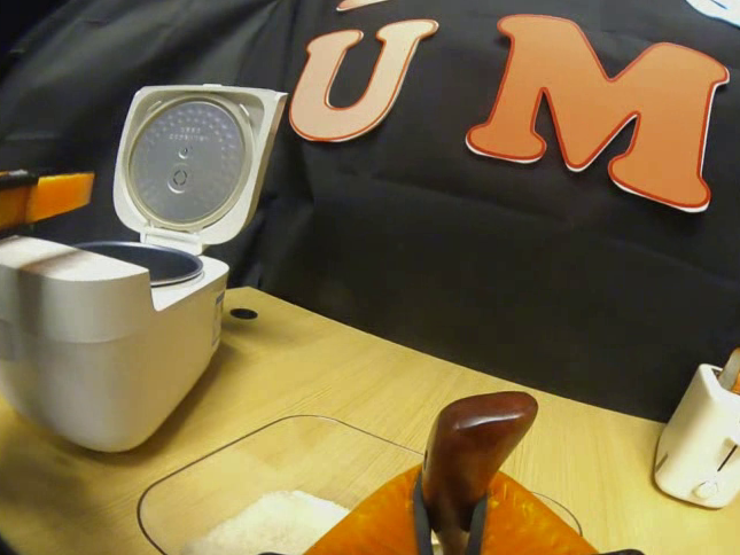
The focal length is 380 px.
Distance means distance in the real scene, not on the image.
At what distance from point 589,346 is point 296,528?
1.679 feet

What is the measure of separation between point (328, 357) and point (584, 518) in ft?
1.558

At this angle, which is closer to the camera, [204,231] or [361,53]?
[204,231]

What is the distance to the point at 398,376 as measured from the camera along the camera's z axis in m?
0.581

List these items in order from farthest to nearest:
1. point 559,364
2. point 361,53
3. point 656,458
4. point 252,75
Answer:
point 252,75 > point 361,53 > point 559,364 > point 656,458

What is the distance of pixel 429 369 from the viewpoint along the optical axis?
0.615m

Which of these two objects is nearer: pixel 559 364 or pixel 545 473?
pixel 545 473

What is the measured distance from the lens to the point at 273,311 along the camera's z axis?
0.776 meters

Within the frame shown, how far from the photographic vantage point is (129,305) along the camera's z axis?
0.797ft

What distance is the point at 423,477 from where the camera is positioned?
3.96 inches

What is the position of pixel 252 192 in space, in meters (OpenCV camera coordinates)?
(-0.148, -0.120, 0.435)

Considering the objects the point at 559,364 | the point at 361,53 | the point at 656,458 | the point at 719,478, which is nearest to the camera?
the point at 719,478

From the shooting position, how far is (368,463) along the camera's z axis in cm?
36.0

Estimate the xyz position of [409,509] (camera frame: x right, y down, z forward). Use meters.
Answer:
(0.009, 0.083, 0.095)

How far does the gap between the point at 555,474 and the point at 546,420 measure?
0.454 ft

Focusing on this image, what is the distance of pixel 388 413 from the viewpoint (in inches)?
18.67

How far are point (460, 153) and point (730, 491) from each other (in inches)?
27.28

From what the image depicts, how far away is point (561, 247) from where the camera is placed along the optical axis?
19.70 inches

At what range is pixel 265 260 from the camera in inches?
33.44

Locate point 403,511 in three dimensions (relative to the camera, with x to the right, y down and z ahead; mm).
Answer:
(7, 83, 95)

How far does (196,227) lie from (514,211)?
44.9 cm

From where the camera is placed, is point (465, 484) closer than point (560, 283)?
Yes

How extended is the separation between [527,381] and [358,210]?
0.463m
